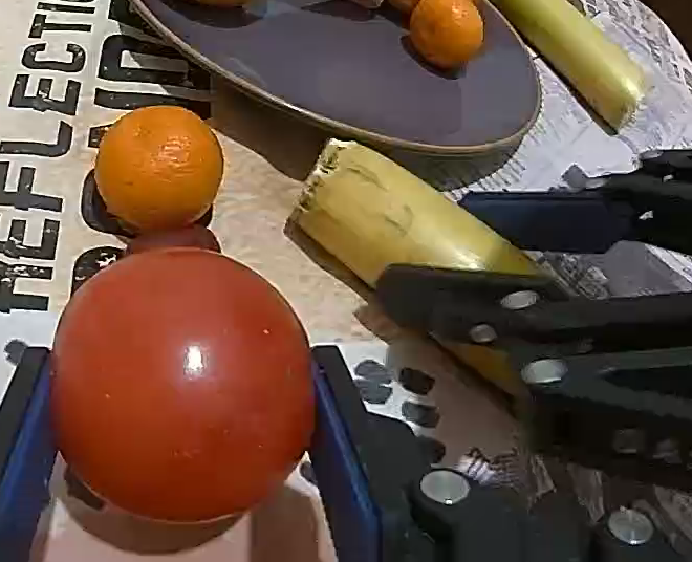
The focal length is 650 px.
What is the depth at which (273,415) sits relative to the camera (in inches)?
3.87

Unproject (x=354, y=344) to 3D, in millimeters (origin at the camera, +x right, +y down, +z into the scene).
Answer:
(3, 18, 186)

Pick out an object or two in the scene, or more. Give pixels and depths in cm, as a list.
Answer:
- tomato (181, 385): 9.2 cm

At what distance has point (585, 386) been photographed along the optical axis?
0.113 meters

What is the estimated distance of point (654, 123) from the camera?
0.344m

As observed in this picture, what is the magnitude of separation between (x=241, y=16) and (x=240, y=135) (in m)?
0.068

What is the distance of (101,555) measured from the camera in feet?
0.420

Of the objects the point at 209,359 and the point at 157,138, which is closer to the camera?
the point at 209,359

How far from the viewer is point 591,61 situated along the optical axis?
0.312 meters

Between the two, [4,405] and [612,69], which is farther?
[612,69]

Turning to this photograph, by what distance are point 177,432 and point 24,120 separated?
142 millimetres

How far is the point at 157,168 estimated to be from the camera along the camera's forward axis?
0.547 feet

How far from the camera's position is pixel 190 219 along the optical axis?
0.178m

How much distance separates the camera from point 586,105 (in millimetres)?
325

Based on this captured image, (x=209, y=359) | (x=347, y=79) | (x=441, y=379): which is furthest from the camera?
(x=347, y=79)

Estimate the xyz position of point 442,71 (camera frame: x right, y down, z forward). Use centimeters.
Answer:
(4.7, -9.2, 28.0)

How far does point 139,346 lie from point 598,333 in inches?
3.63

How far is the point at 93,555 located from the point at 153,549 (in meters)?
0.014
